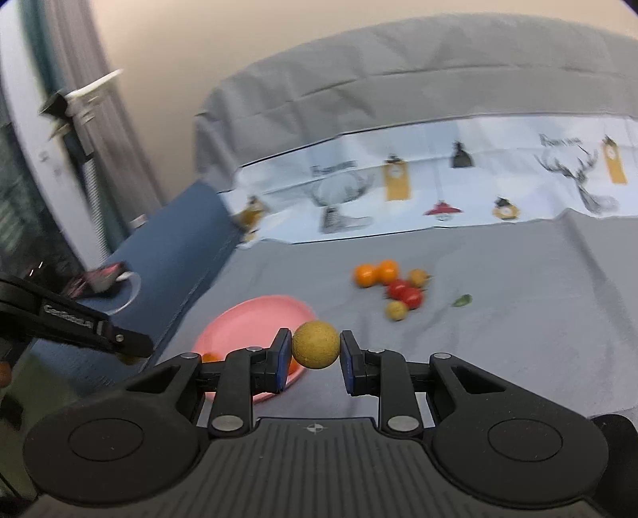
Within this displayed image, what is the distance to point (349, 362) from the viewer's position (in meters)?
0.11

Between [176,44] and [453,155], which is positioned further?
[176,44]

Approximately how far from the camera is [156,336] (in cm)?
44.4

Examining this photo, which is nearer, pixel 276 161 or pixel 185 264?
pixel 185 264

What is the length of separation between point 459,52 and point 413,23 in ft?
0.44

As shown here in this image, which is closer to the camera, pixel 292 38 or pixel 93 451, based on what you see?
pixel 93 451

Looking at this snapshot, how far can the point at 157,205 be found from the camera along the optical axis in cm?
105.4

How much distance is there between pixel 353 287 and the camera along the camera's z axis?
0.49m

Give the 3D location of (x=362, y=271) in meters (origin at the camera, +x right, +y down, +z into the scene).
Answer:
(0.075, 0.006, 0.482)

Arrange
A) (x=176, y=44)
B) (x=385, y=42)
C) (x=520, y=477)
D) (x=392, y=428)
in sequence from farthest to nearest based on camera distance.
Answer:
(x=176, y=44)
(x=385, y=42)
(x=392, y=428)
(x=520, y=477)

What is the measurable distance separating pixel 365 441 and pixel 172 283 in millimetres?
532

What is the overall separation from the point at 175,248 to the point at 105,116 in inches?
29.45

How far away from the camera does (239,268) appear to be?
61.4 centimetres

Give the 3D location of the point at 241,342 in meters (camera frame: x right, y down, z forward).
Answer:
(-0.117, 0.115, 0.445)

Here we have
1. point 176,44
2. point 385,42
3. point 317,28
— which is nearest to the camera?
point 385,42

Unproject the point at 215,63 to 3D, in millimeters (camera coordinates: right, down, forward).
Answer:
(-326, -664, 762)

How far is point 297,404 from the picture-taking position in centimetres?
34.0

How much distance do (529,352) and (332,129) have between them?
2.032 ft

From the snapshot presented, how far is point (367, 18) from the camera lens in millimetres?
591

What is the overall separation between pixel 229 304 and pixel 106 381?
262mm

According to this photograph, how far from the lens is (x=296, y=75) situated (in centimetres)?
62.8

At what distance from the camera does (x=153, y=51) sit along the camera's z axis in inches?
29.51

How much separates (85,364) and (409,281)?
499 mm
